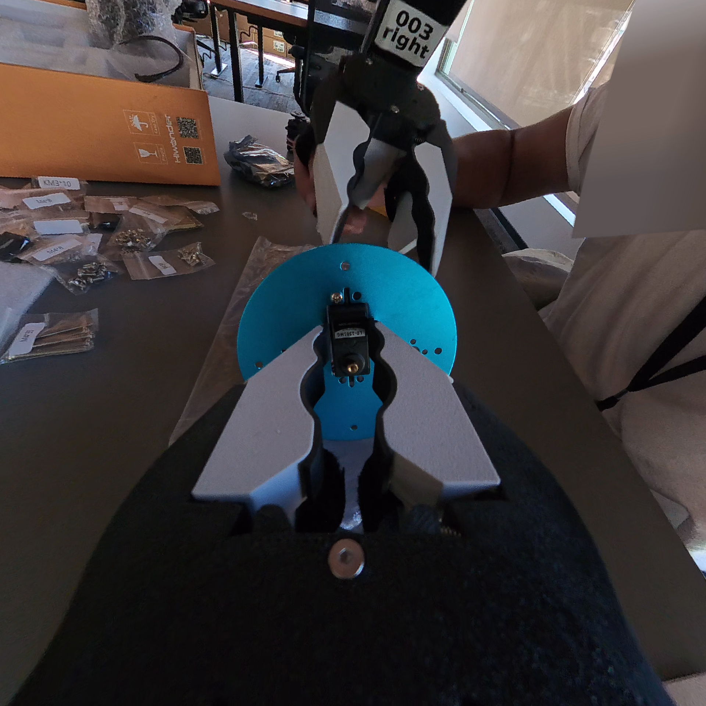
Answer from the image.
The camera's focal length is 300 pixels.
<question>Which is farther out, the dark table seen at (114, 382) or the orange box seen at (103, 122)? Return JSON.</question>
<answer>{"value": "orange box"}</answer>
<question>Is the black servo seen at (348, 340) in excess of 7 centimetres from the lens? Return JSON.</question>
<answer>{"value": true}</answer>
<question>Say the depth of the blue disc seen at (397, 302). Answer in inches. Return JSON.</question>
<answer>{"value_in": 5.9}</answer>
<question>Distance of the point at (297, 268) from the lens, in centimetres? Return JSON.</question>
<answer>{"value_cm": 13.7}</answer>
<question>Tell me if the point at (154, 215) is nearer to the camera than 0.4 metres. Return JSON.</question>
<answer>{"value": true}</answer>
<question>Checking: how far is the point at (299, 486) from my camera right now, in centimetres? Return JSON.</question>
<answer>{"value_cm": 6.9}</answer>
